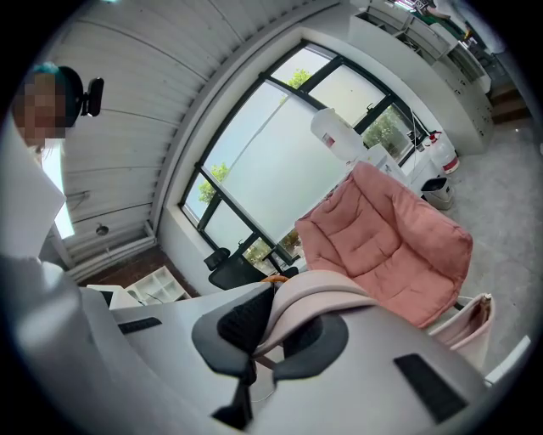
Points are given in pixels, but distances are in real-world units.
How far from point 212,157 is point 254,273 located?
6.621ft

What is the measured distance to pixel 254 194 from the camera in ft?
6.34

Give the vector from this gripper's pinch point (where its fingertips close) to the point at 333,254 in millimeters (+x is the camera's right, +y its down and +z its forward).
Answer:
(381, 160, 661)

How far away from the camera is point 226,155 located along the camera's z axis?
1.91 m

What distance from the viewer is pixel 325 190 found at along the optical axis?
5.375ft

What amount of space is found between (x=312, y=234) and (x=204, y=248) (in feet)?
7.07

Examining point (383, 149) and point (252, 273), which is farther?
point (252, 273)

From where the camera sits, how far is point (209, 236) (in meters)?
2.38

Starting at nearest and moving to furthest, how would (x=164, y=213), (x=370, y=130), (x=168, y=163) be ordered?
(x=370, y=130)
(x=168, y=163)
(x=164, y=213)

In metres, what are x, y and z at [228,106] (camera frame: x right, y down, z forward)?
(-0.727, -1.783, 1.540)

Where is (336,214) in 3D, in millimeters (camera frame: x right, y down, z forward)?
(409, -44, 812)

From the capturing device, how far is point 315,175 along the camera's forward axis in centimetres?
162.2

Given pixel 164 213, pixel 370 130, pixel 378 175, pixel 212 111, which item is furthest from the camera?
pixel 164 213

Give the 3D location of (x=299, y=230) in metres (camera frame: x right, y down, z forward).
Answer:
(0.176, 0.071, 0.939)

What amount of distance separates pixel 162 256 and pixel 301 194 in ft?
11.41

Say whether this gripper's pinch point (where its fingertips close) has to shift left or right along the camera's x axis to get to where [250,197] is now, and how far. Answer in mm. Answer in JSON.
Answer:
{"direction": "left", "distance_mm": 378}

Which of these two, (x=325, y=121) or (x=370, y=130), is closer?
(x=325, y=121)

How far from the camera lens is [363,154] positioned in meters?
0.84

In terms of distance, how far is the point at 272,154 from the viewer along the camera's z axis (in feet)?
5.58

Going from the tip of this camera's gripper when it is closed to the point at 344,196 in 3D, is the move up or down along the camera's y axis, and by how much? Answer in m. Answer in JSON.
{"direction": "up", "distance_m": 0.214}

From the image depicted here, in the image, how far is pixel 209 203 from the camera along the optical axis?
2.13 m

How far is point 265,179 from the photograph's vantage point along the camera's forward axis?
5.982 feet

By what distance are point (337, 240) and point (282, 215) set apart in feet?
3.78

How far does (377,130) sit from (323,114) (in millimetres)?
1048

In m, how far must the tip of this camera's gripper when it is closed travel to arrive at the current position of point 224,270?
1.55

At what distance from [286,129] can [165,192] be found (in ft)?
7.99

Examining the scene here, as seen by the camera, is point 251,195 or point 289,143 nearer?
point 289,143
